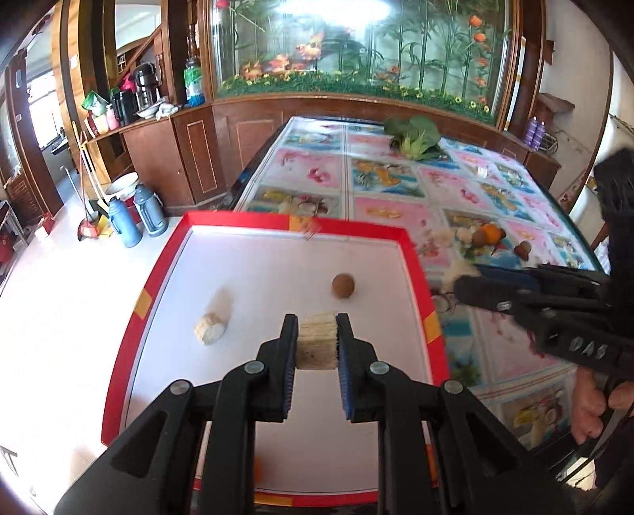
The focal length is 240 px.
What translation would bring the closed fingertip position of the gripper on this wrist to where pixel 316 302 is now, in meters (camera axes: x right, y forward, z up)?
(0.002, 0.088, -0.003)

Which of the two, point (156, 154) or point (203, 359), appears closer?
point (203, 359)

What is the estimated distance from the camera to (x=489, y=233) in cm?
28.1

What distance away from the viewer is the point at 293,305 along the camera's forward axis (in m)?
0.215

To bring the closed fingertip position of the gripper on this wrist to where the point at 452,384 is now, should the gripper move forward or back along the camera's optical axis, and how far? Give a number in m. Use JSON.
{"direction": "back", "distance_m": 0.067}

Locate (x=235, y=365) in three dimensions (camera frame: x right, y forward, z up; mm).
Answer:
(-62, 173, -82)

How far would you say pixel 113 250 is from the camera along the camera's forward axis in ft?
4.205

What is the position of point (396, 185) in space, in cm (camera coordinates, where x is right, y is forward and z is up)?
(14.0, 38.3, 12.8)

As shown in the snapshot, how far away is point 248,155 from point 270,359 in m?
1.479

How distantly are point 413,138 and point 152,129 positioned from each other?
1348 millimetres

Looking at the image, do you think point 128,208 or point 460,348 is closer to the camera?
point 460,348

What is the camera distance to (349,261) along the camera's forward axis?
255 millimetres

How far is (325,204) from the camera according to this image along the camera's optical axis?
33.6cm

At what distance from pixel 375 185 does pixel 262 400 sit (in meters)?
0.372

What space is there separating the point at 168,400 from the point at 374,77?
1478 millimetres

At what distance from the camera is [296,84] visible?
1053 mm

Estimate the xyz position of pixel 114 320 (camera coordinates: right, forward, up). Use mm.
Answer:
(-1067, 951, -319)

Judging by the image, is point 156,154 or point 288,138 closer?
point 288,138

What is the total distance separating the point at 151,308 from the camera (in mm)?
187

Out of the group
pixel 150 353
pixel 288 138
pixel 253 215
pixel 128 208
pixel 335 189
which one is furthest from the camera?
pixel 128 208

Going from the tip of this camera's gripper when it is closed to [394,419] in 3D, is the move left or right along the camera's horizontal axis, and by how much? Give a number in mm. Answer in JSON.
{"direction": "right", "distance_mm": 22}

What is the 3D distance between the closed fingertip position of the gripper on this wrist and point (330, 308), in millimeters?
86

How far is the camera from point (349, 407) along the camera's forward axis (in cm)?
6.6

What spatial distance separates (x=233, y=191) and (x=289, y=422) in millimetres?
328

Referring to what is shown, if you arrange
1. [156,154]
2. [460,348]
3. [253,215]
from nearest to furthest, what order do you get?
[460,348]
[253,215]
[156,154]

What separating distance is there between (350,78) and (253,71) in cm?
53.1

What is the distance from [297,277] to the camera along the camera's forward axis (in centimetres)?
23.7
